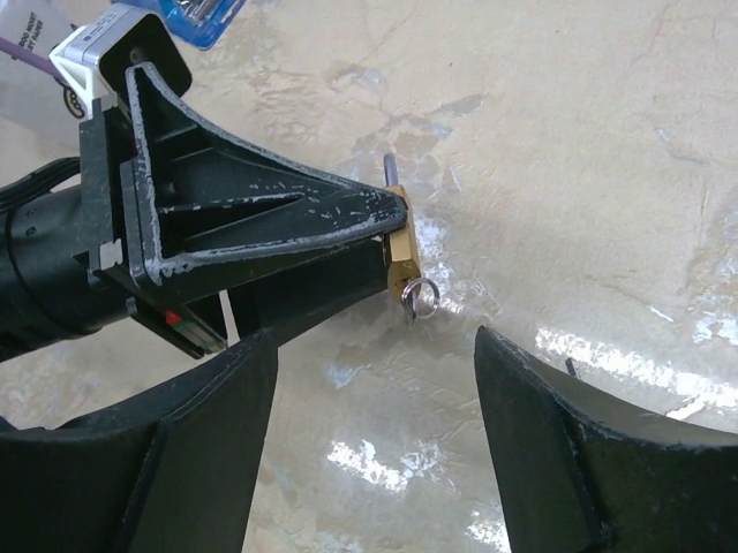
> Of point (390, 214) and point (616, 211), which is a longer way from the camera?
point (616, 211)
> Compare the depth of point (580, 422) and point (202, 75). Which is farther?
point (202, 75)
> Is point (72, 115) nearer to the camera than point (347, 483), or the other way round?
point (347, 483)
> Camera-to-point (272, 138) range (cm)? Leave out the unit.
34.9
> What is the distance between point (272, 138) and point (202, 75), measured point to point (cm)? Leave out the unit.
11.8
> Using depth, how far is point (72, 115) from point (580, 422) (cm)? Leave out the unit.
47.7
